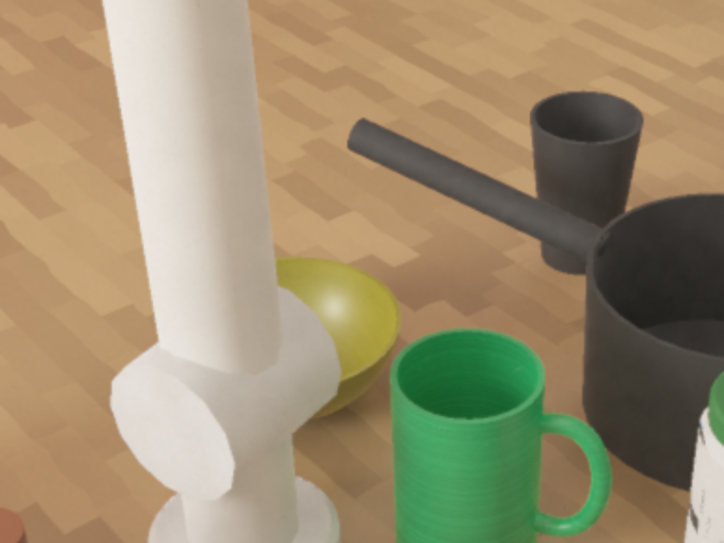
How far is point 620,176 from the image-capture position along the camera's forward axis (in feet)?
3.04

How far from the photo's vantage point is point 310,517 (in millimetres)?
737

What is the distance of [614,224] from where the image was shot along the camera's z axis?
84.6 cm

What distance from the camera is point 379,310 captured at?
0.88 m

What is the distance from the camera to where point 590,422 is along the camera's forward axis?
838 millimetres

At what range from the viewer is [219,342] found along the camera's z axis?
637mm

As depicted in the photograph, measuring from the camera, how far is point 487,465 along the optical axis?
0.69m

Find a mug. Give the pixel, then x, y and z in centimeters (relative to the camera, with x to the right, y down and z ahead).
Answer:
(476, 465), at (5.4, 9.2, 68.5)

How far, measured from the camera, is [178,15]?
0.55 meters
